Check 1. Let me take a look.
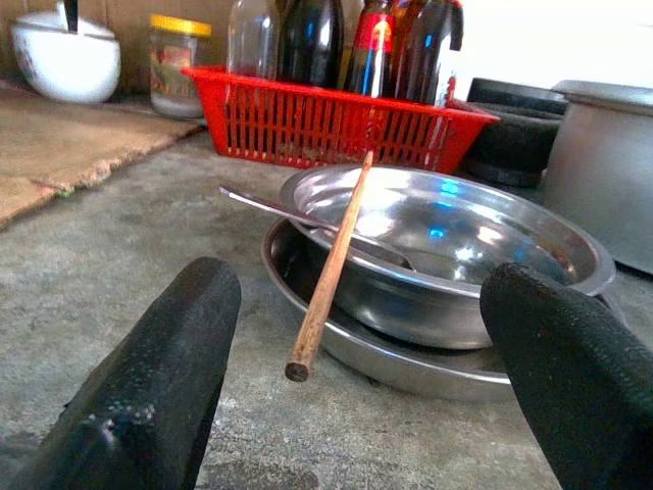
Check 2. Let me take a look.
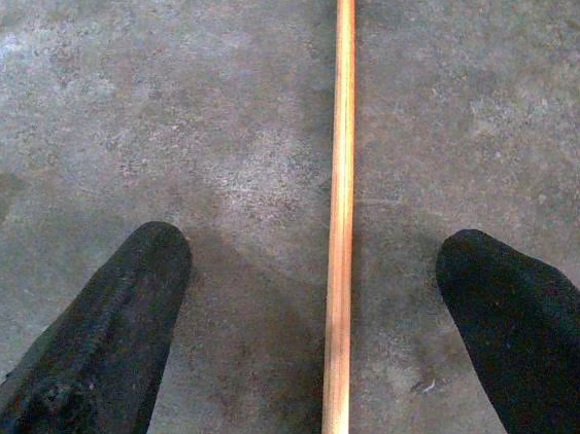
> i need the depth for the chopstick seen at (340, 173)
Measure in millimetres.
approximately 113 millimetres
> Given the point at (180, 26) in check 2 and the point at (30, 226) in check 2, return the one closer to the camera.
the point at (30, 226) in check 2
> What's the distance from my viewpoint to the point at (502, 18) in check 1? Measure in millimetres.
approximately 581 millimetres
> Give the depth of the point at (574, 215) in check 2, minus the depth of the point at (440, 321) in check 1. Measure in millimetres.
-45 millimetres
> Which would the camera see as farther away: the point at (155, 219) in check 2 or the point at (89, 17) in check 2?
the point at (89, 17) in check 2
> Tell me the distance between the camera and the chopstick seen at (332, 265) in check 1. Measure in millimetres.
approximately 133 millimetres
